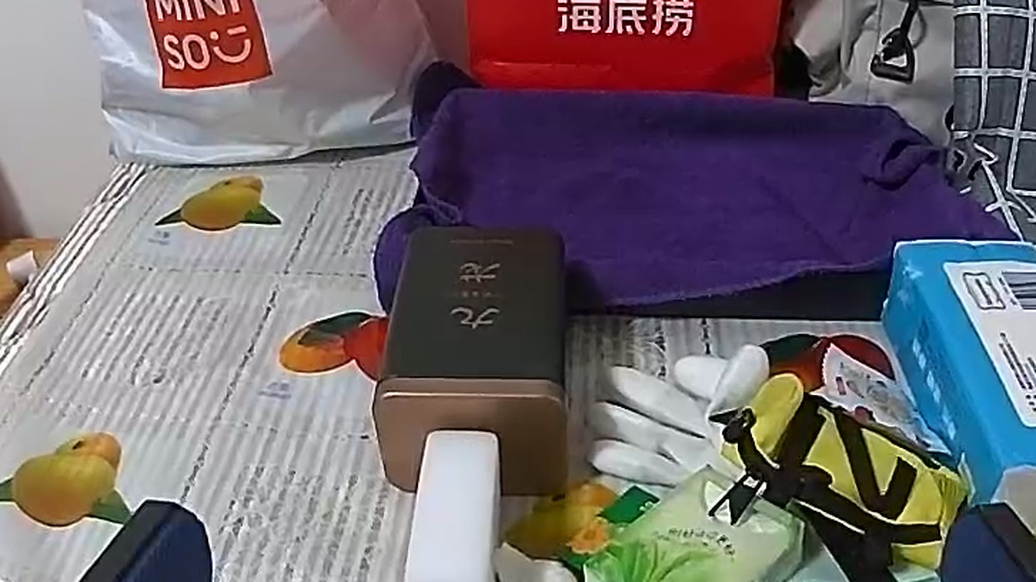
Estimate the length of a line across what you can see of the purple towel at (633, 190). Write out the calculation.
True size ~ 35.1 cm
Edge pixels: (420, 184), (971, 200)
Apparent size = sqrt((971 - 420)**2 + (200 - 184)**2) = 551 px
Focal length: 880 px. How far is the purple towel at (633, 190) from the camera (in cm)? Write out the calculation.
Depth = focal length * true size / apparent size = 880 * 35.1 / 551 = 56.1 cm
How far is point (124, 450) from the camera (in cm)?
39.1
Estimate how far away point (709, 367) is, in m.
0.42
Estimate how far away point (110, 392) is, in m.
0.42
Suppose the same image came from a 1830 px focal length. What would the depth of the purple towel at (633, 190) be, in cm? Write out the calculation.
Depth = focal length * true size / apparent size = 1830 * 35.1 / 551 = 116.6 cm
